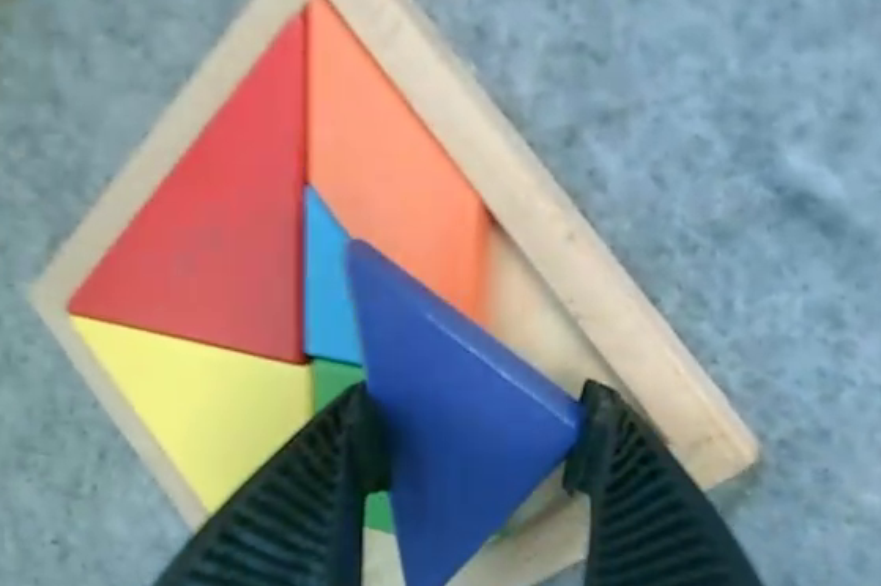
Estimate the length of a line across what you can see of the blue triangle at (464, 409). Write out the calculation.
Physical size ~ 3.1 cm
Opposite edges: (386, 425), (561, 390)
Apparent size = sqrt((561 - 386)**2 + (425 - 390)**2) = 178 px
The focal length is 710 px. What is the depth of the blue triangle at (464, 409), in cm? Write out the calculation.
Depth = focal length * physical size / apparent size = 710 * 3.1 / 178 = 12.4 cm
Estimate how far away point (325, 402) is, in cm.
14.5
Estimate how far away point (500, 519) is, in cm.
11.8
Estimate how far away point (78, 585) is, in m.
0.211
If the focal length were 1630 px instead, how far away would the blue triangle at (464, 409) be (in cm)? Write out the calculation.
Depth = focal length * physical size / apparent size = 1630 * 3.1 / 178 = 28.4 cm
